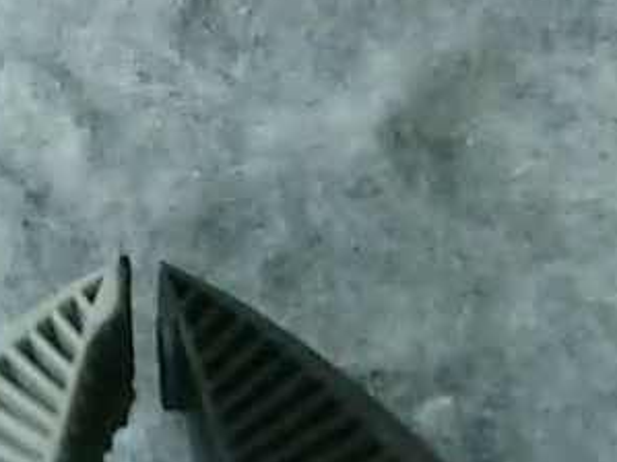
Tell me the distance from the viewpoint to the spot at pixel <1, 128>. 0.143 m.
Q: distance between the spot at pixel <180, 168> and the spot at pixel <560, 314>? 0.063 m.
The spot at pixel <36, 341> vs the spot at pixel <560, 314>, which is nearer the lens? The spot at pixel <36, 341>.
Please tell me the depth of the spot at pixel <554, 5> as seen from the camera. 0.155 m.
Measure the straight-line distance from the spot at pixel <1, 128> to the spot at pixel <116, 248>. 0.027 m.
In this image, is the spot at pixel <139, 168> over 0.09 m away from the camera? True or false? True.
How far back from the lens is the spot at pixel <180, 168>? 0.145 m.
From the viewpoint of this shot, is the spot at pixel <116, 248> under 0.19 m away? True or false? True.
